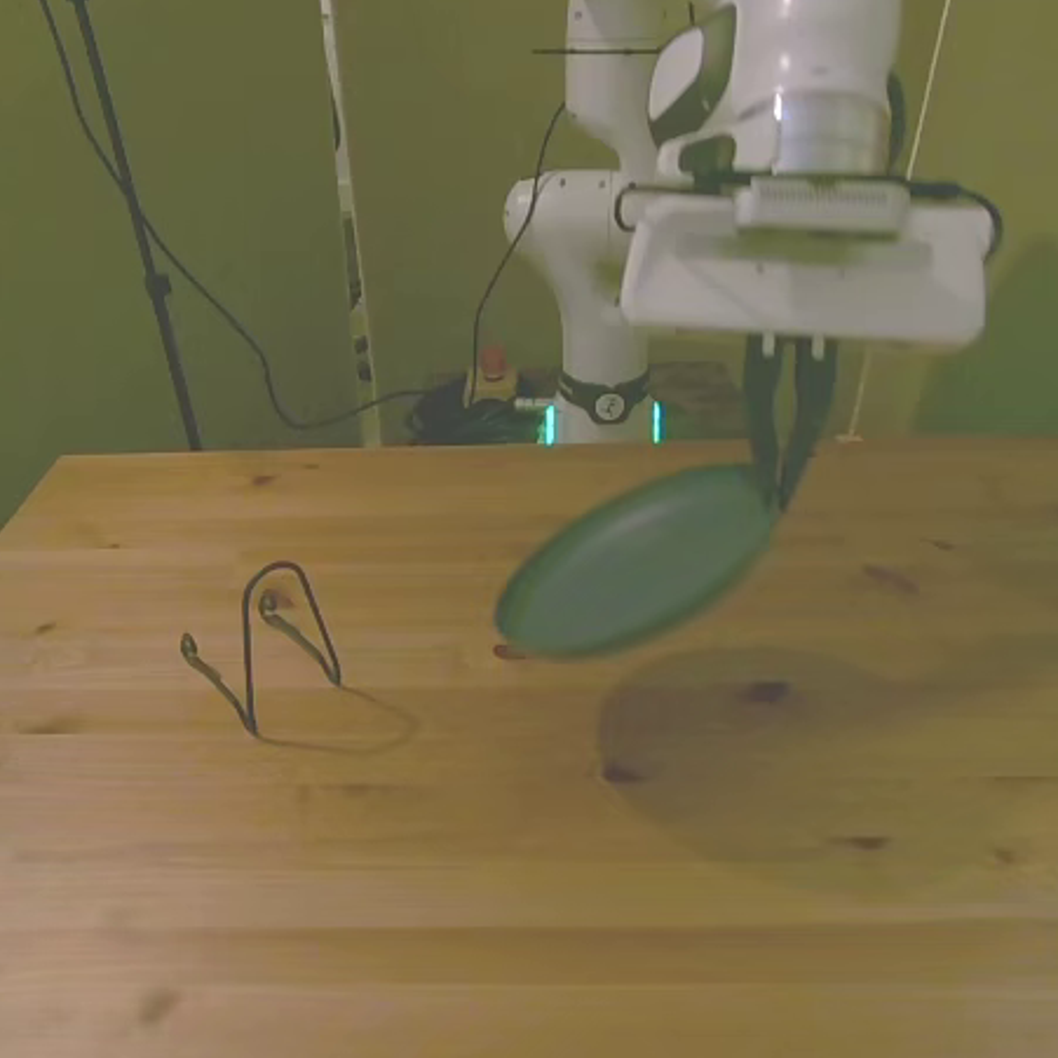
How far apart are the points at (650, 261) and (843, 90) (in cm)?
13.0
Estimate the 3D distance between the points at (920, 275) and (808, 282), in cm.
5.8
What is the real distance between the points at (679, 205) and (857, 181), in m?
0.094
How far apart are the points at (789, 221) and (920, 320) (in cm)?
9.0
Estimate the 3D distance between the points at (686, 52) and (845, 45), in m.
0.104
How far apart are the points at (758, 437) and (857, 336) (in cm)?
8.7
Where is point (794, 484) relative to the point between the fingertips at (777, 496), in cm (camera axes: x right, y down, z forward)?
0.5, -0.6, -1.2
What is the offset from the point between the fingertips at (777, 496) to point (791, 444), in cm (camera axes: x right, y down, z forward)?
0.4, -2.9, -1.1
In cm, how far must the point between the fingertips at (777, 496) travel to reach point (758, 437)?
3.6
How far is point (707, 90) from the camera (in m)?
0.552
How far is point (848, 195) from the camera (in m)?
0.504
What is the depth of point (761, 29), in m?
0.514
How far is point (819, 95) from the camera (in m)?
0.489
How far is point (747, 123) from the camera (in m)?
0.504
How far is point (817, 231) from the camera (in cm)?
51.4
